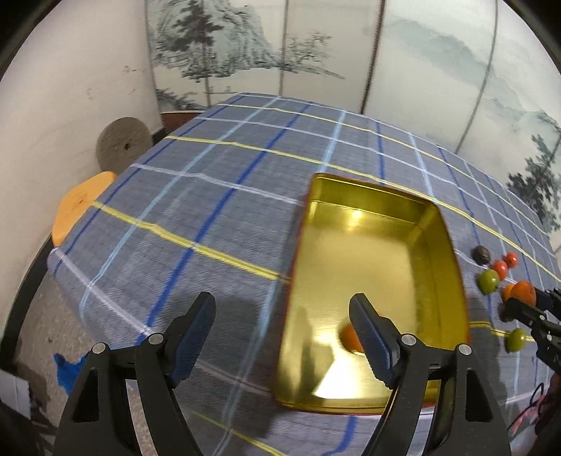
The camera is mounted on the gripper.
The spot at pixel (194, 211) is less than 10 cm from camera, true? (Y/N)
N
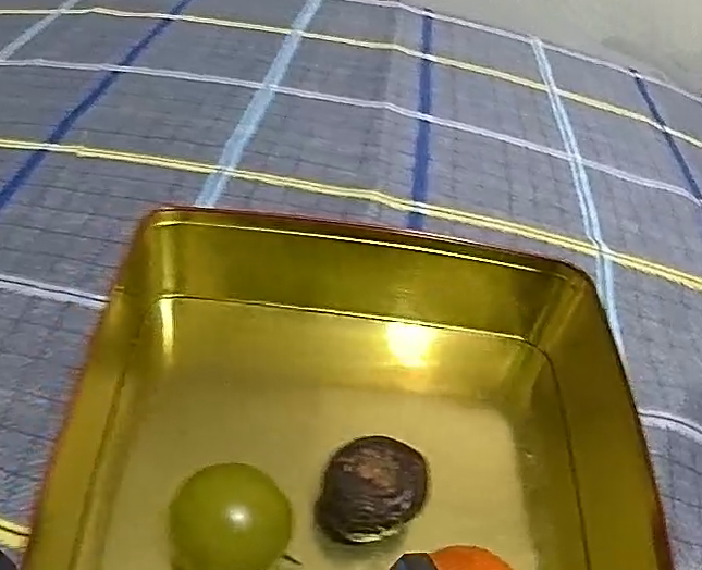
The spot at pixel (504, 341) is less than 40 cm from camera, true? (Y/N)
Y
